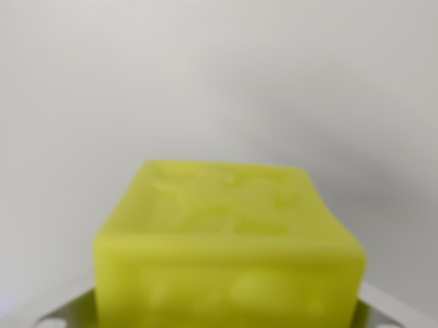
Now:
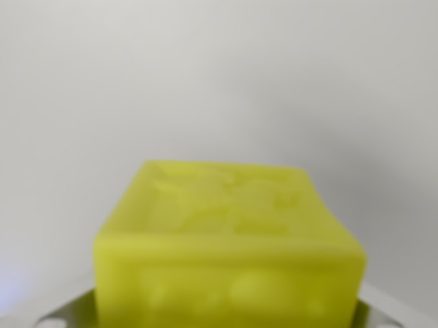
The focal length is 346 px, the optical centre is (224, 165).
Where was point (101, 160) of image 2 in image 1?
[78, 179]
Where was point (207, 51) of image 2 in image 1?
[203, 47]
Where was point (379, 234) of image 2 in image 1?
[408, 263]
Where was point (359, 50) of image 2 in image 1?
[389, 45]
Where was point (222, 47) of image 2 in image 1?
[222, 42]
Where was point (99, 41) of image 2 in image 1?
[72, 35]
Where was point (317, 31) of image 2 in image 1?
[338, 23]
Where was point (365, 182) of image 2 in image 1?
[393, 203]
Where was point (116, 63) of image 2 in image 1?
[93, 62]
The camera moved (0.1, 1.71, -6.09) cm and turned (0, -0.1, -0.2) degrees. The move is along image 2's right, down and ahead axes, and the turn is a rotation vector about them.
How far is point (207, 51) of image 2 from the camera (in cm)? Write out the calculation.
Same point in image 1: (203, 47)
Lens distortion: small
Without the rotation = (203, 47) rotated by (0, 0.1, 0.2) degrees = (204, 47)
Disparity in y = 47 - 51 = -4 px, too small to triangulate
Depth by eye ≈ 34.3 cm
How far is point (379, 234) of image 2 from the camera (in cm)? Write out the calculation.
Same point in image 1: (408, 263)
Lens distortion: small
Without the rotation = (408, 263) rotated by (0, 0.1, 0.2) degrees = (408, 264)
Disparity in y = 264 - 234 = 30 px
Pixels from centre = 264 - 165 = 99 px
Depth = (focal length · move down - pixels from centre · move ahead) / disparity = (346 · 1.71 - 99 · (-6.09)) / 30 = (591.66 - (-602.91)) / 30 = 1194.57 / 30 = 39.8 cm
